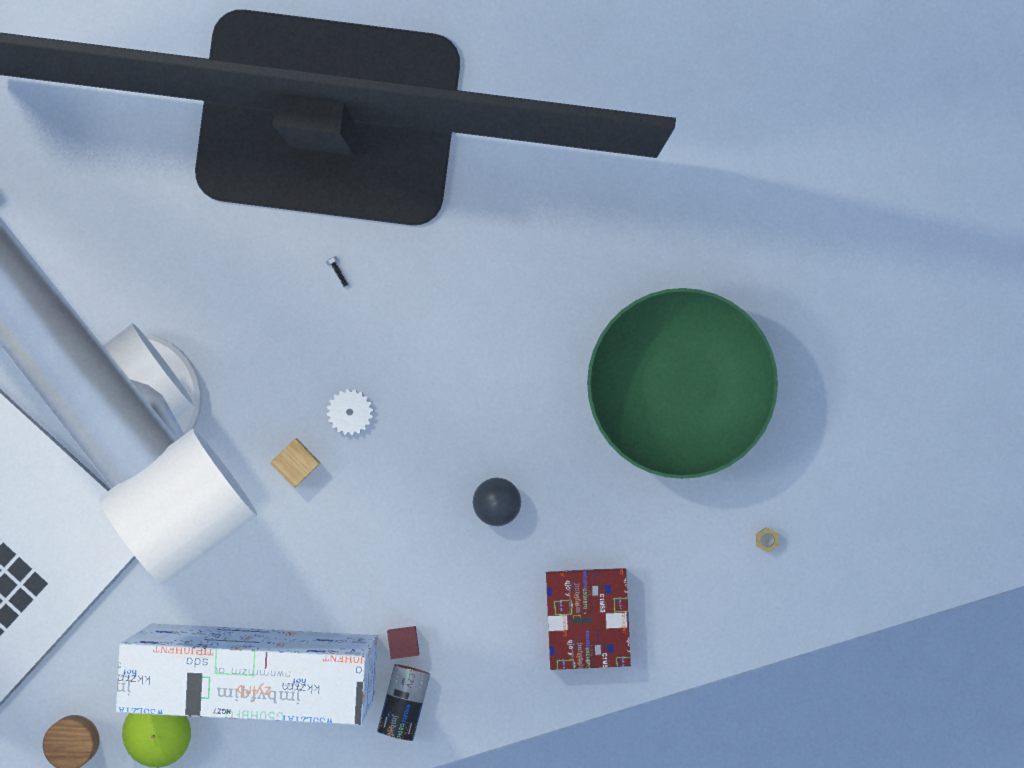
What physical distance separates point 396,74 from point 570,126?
0.34 metres

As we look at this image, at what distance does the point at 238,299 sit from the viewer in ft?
10.82

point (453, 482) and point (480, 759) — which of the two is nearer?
point (453, 482)

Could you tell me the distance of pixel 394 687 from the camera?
3267 mm

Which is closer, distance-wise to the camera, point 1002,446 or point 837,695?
point 1002,446

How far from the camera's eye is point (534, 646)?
10.812 ft

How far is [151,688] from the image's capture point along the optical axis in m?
3.02

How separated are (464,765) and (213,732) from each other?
0.70 m

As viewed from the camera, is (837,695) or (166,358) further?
(837,695)

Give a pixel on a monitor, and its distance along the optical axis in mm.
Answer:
[330, 117], 3017 mm

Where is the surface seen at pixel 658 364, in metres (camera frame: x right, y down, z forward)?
(0.129, -0.017, 3.293)

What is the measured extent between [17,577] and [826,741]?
1.04 meters

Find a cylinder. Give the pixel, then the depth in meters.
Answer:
[71, 742], 3.244 meters

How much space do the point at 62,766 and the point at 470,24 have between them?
0.74 meters

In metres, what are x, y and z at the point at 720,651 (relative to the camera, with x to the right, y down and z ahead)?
(0.184, 0.236, 3.296)

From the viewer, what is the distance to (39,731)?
3.29 metres

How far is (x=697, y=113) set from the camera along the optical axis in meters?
3.30

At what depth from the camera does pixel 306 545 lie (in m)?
3.30

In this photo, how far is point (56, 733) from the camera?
127.71 inches
